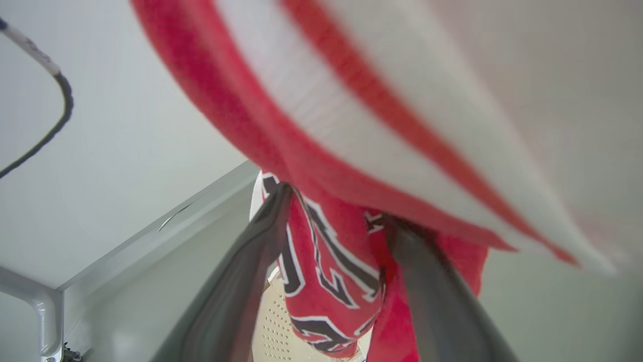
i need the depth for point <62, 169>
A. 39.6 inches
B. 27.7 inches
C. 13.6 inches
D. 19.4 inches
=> D.
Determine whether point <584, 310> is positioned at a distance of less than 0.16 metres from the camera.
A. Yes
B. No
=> B.
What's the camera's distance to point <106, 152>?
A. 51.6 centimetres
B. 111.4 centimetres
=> A.
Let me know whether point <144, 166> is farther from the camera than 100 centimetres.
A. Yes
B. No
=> B.
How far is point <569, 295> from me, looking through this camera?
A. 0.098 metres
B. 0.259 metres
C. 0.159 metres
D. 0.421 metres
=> D.
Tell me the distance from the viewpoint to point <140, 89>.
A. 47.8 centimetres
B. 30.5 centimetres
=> A.
